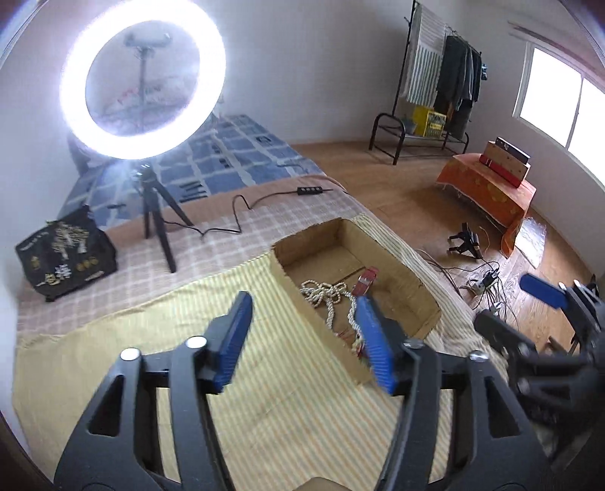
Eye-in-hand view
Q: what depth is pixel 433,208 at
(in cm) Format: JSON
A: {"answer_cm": 130.3}
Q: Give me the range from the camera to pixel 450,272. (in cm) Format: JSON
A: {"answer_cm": 90.0}
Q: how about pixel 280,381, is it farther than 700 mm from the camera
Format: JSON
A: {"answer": false}
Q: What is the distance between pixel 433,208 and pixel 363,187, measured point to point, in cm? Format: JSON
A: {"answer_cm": 47.5}
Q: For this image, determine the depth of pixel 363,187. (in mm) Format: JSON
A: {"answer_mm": 1379}
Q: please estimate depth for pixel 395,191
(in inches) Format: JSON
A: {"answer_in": 54.7}
